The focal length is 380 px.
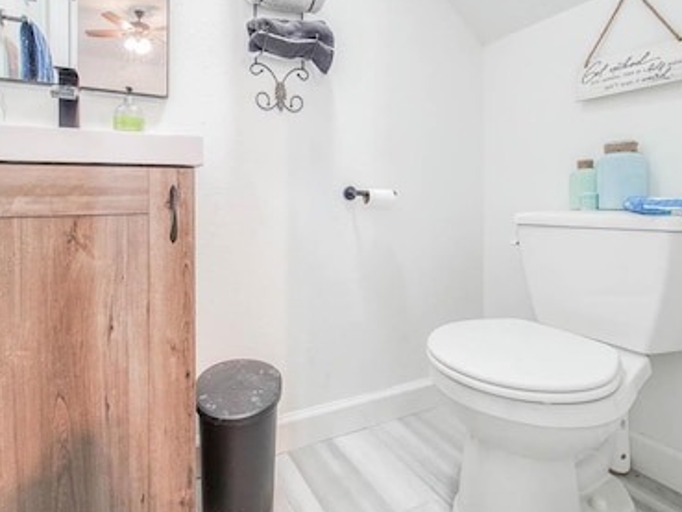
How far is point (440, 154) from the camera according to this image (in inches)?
62.1

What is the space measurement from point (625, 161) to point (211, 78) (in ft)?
4.03

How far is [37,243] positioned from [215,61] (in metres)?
0.80

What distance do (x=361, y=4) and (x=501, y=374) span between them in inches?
48.4

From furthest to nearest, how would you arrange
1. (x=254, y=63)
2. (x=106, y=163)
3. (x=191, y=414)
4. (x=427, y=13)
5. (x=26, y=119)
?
1. (x=427, y=13)
2. (x=254, y=63)
3. (x=26, y=119)
4. (x=191, y=414)
5. (x=106, y=163)

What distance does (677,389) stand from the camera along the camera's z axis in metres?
1.32

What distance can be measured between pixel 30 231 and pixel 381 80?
1.23 meters

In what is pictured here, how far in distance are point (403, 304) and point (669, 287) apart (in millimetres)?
721

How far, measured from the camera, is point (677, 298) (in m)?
1.12

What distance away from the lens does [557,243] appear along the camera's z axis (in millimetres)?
1244

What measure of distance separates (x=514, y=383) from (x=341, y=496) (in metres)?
0.61

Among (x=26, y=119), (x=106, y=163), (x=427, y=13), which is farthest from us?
(x=427, y=13)

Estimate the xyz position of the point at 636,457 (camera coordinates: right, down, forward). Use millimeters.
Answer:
(843, 584, 1402)

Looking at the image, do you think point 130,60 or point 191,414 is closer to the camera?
point 191,414

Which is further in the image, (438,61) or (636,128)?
(438,61)

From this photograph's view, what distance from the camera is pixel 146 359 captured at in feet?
2.00

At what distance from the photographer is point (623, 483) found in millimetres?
1340

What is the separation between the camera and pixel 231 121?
1.09m

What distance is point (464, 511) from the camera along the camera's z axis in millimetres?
1081

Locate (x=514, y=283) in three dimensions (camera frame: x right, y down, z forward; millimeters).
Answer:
(628, 86, 1644)

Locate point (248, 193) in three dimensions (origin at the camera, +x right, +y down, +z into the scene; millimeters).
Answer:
(-311, -207, 1149)

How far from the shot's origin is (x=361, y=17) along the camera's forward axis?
130cm

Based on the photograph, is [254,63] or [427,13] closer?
[254,63]
